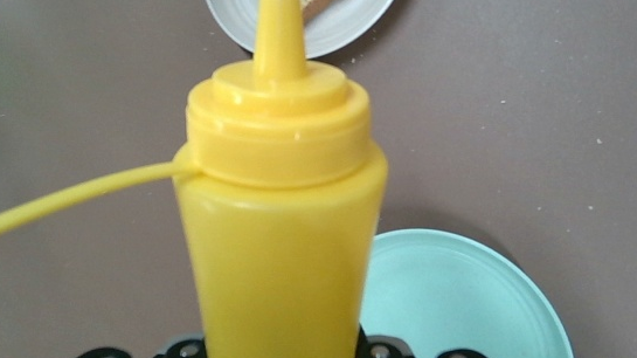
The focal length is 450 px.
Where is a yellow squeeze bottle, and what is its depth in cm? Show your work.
Pixel: (279, 205)
Edge pixels: (175, 176), (386, 176)
Size in pixels = 386 - 175 = 211 px
Actual size ≈ 4.1 cm
Depth = focal length · actual size / size in pixels = 450 · 4.1 / 211 = 8.7 cm
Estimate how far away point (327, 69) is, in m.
0.093
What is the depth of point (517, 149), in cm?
33.0
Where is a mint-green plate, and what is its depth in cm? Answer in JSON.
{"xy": [443, 293], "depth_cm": 34.5}
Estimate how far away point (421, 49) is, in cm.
35.7
